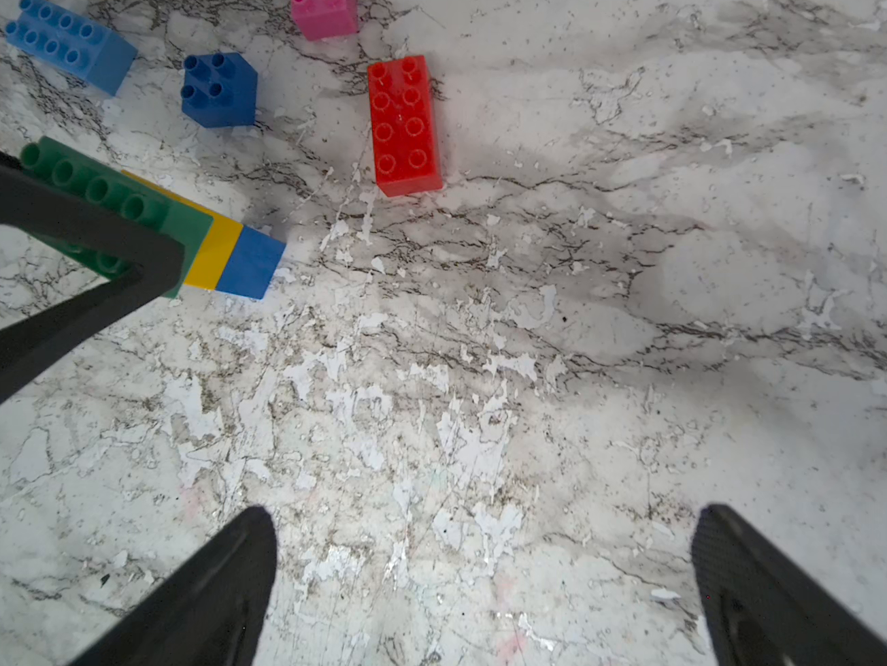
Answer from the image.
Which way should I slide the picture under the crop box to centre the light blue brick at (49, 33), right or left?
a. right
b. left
a

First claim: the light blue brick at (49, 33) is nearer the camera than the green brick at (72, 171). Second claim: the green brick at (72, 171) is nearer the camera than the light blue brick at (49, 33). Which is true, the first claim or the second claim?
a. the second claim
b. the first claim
a

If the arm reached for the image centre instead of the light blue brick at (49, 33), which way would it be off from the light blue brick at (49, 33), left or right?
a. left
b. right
b

